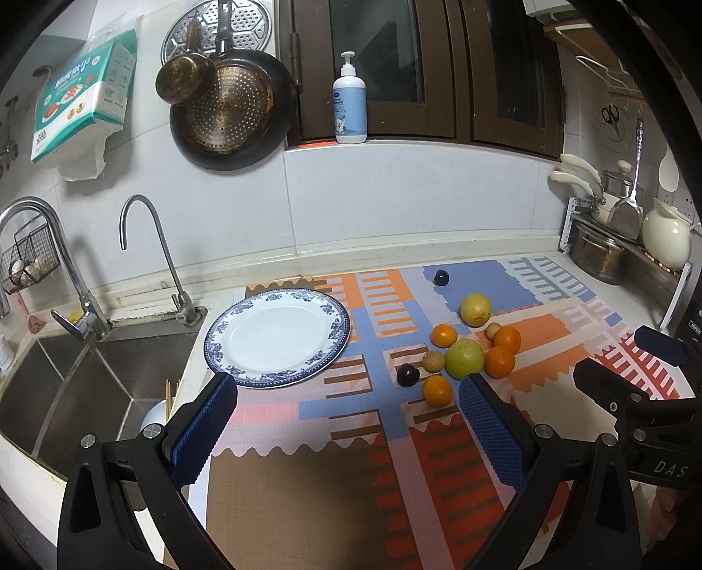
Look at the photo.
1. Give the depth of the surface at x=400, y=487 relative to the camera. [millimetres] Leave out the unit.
198
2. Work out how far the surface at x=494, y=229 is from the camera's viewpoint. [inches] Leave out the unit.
22.2
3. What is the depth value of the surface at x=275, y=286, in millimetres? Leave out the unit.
500
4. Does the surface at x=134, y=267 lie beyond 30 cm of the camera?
Yes.
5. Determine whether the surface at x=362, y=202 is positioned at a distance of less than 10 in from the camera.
No.
